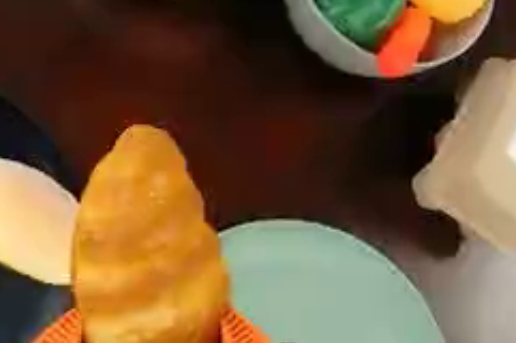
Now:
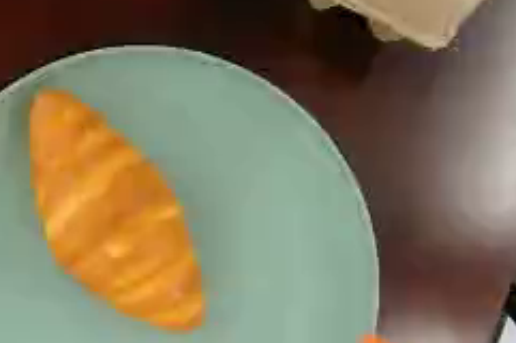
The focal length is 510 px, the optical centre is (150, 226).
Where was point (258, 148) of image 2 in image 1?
[373, 306]
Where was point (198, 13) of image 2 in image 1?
[337, 198]
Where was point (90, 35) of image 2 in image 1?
[261, 203]
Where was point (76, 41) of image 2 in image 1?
[250, 206]
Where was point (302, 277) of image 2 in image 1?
out of view
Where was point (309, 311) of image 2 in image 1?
out of view
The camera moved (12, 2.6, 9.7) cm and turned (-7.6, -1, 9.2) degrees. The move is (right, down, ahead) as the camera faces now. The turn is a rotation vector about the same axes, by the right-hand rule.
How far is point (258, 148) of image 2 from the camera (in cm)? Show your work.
Match in image 1: (373, 306)
Lens distortion: small
Corrected for the turn = (373, 306) rotated by (7.6, 1, -9.2) degrees = (387, 201)
Parallax in x = 387 - 258 = 129 px
Pixels from centre = 387 - 150 = 237 px
Depth = (focal length · move right - pixels from centre · move ahead) / parallax = (510 · 12 - 237 · 9.7) / 129 = (6120 - 2298.9) / 129 = 3821.1 / 129 = 29.6 cm
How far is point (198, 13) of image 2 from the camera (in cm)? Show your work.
Match in image 1: (337, 198)
Lens distortion: small
Corrected for the turn = (337, 198) rotated by (7.6, 1, -9.2) degrees = (338, 98)
Parallax in x = 338 - 198 = 140 px
Pixels from centre = 338 - 150 = 188 px
Depth = (focal length · move right - pixels from centre · move ahead) / parallax = (510 · 12 - 188 · 9.7) / 140 = (6120 - 1823.6) / 140 = 4296.4 / 140 = 30.7 cm
